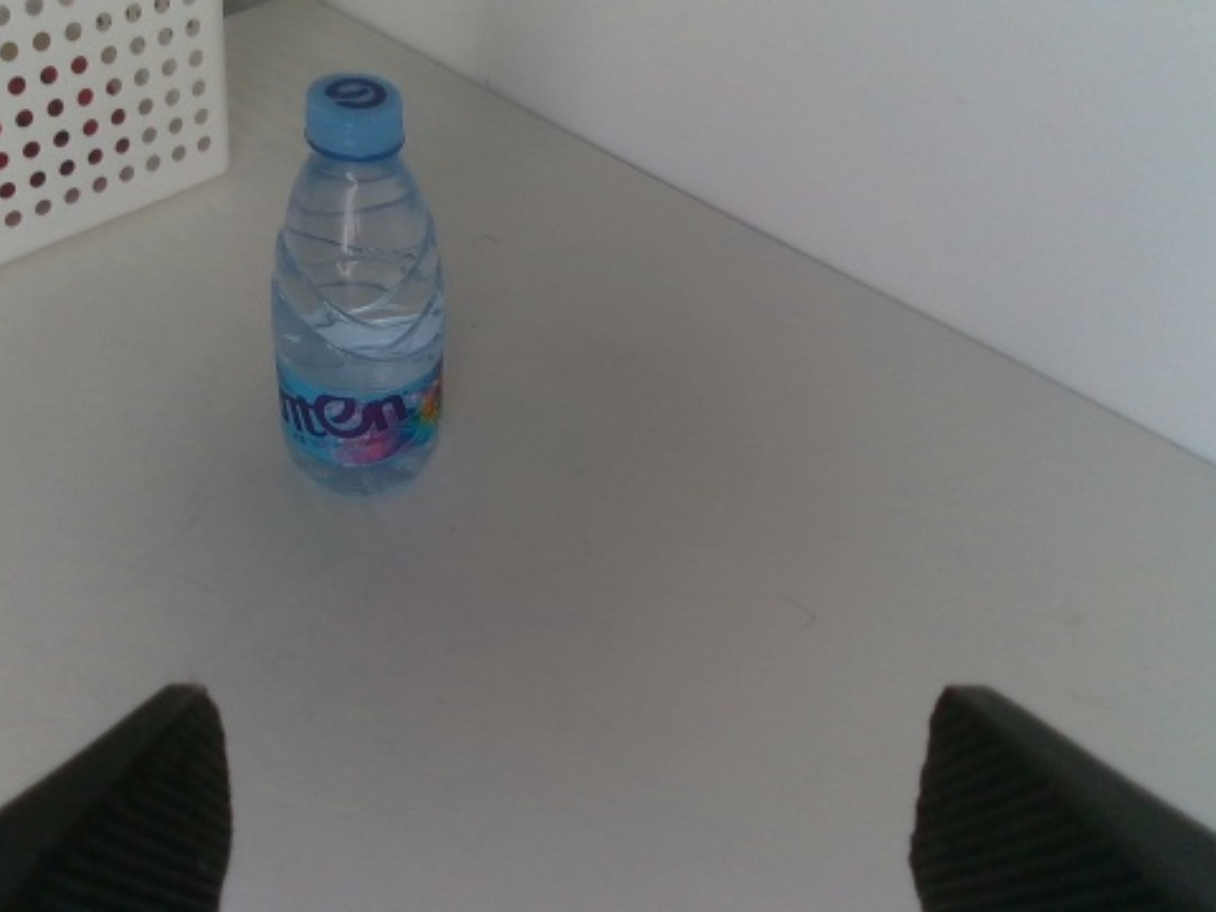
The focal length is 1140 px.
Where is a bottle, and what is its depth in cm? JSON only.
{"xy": [358, 287], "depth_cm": 40.3}
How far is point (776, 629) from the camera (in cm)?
43.9
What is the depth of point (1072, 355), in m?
0.550
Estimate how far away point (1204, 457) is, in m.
0.533
